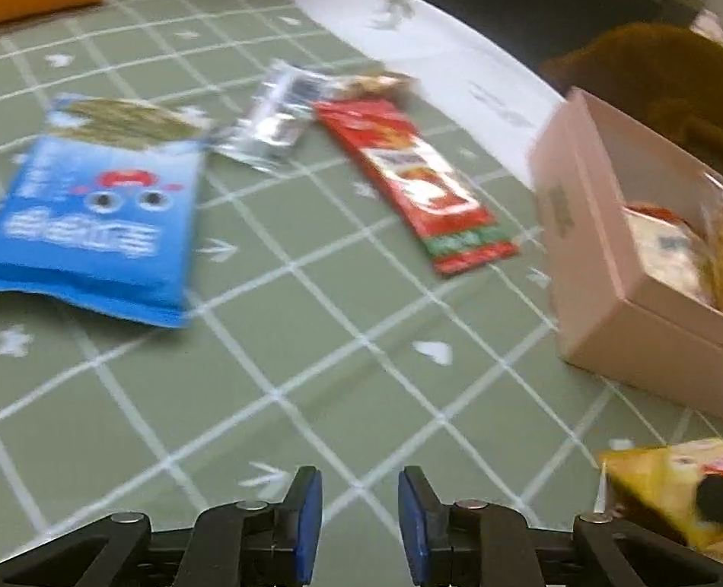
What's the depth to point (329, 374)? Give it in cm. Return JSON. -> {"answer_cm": 22.8}
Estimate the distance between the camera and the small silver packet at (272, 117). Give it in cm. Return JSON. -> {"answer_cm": 31.3}
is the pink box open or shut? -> open at the top
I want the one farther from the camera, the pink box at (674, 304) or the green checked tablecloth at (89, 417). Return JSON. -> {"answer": "pink box"}
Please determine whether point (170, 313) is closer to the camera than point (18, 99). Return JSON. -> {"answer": true}
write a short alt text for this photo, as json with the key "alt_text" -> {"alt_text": "snack packets and an open box on a patterned tablecloth, with a gripper's dark fingers at the bottom edge"}
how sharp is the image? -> it's rather soft and blurry, so the print on the packets is hard to read.
